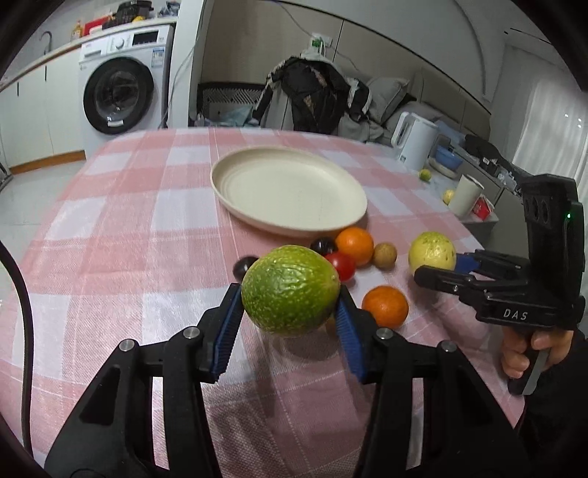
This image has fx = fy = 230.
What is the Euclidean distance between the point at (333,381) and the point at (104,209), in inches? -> ~13.6 inches.
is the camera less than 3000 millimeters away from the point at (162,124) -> Yep.
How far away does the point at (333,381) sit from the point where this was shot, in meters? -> ~0.150 meters.
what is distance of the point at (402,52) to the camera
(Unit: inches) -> ~66.0 inches.
